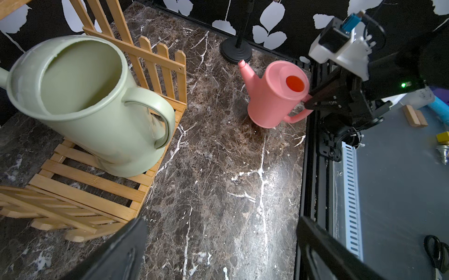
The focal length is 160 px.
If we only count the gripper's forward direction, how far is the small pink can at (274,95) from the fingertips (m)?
0.235m
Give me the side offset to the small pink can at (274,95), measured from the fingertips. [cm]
right 10.3cm
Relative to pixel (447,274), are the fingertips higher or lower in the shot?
higher
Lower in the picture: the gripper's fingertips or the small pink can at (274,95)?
the gripper's fingertips
